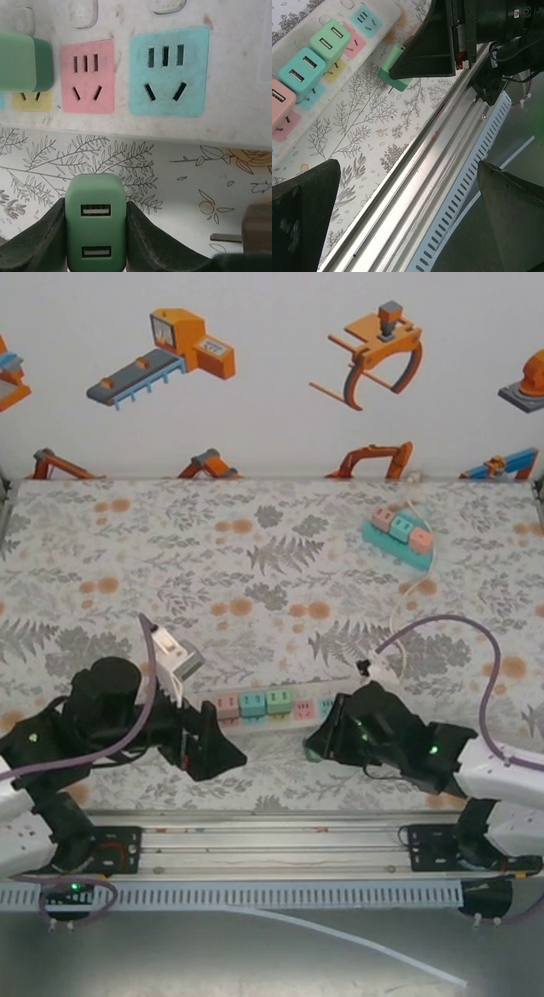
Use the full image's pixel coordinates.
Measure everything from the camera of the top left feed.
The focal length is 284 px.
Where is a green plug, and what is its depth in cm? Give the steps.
Position in the image: (95, 244)
Edge pixels: (66, 224), (125, 224)
Size in the image = 125 − 66 = 59 px
True size ≈ 2.5 cm
Depth = focal length × true size / size in the image = 284 × 2.5 / 59 = 12.0 cm
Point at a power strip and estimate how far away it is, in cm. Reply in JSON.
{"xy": [243, 129], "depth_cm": 10.5}
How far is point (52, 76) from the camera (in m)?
0.152
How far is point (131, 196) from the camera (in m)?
0.179
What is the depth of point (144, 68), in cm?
12.2
